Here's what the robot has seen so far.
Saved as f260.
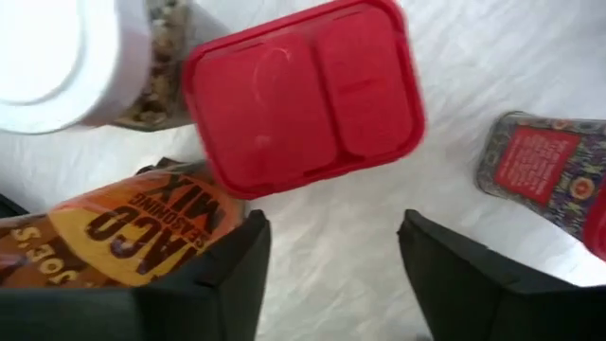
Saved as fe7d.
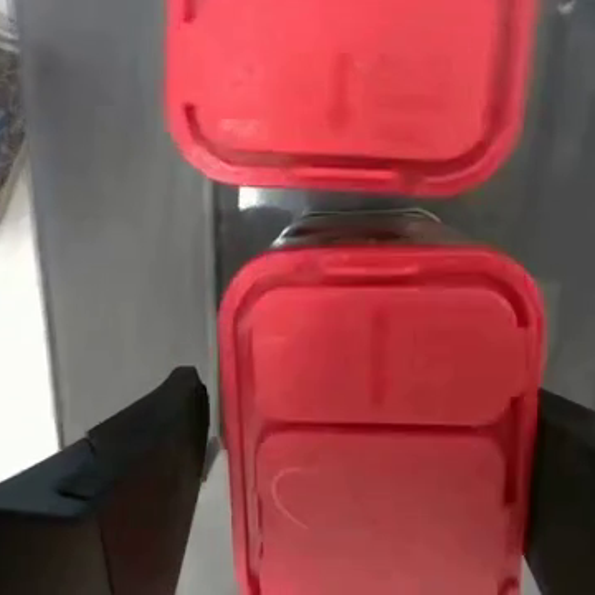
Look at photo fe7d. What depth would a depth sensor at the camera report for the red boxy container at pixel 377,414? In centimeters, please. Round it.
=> 8 cm
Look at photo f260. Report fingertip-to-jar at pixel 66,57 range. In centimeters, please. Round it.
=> 9 cm
